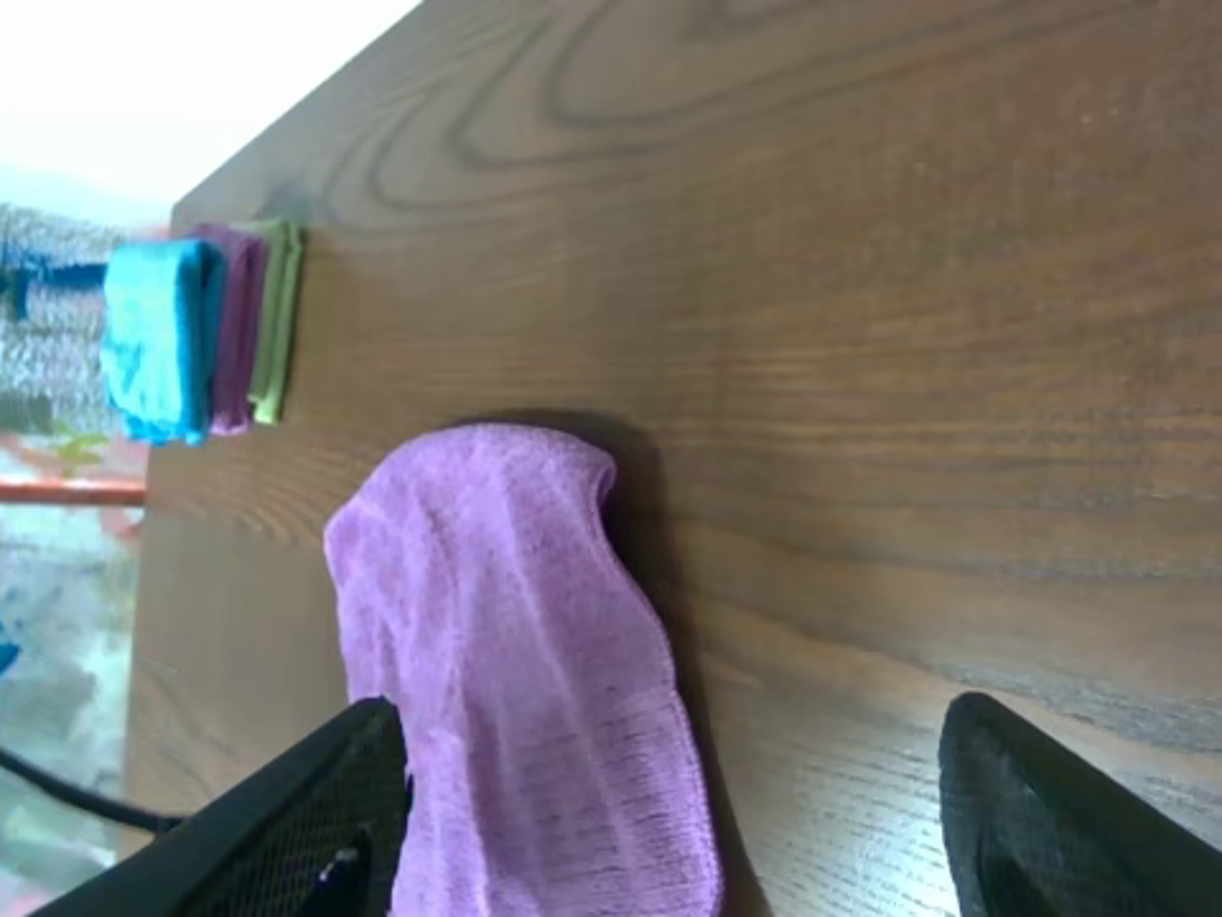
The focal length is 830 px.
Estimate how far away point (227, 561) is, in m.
0.723
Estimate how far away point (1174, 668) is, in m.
0.185
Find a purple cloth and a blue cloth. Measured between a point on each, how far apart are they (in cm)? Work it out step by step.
Purple cloth: pixel (243, 250), depth: about 60.8 cm
Blue cloth: pixel (164, 278), depth: about 59.0 cm
Difference across the image: about 5.4 cm
Depth difference = 60.8 - 59.0 = 1.8 cm
Total distance = sqrt(difference across the image^2 + depth difference^2) = sqrt(5.4^2 + 1.8^2) = 5.7 cm
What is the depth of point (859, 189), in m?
0.258
